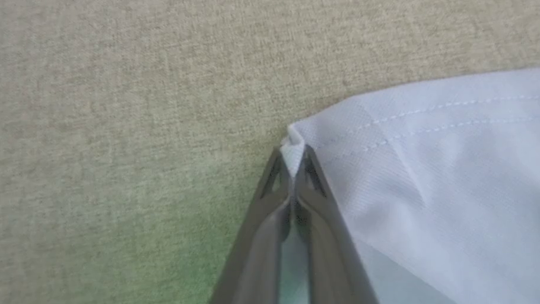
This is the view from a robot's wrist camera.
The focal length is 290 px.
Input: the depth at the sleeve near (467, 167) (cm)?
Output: 10.1 cm from the camera.
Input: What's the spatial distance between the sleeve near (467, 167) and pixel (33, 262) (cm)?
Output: About 15.4 cm, straight-line.
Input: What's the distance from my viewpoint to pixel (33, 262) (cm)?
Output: Maybe 10.0 cm.
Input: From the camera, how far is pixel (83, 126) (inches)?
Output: About 4.0 in.
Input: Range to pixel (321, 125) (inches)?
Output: Its depth is about 3.9 in.
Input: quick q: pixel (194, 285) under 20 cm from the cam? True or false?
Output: True
